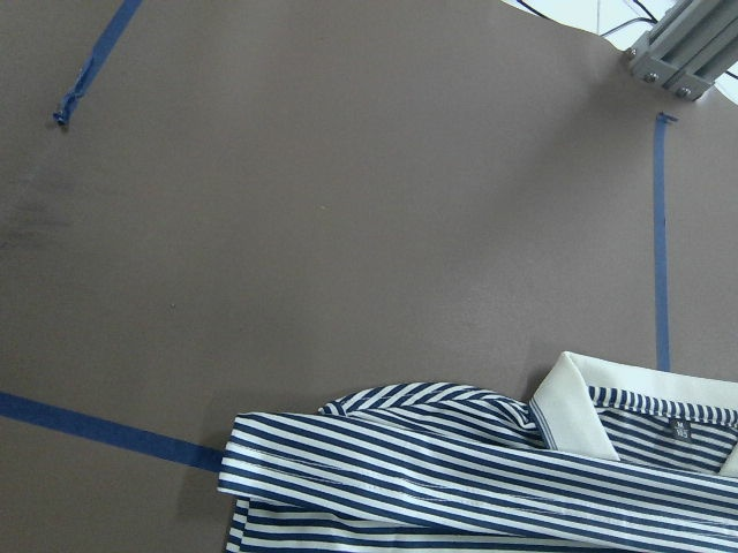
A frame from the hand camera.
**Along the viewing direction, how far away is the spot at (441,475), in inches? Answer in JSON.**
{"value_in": 10.8}

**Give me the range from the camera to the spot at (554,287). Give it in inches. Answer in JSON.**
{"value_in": 13.8}

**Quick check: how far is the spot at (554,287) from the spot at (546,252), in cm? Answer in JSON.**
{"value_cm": 2.5}

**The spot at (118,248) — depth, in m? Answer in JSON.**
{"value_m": 0.284}

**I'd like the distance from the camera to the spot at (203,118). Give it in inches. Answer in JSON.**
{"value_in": 12.9}

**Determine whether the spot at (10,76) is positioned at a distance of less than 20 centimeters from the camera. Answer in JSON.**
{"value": false}

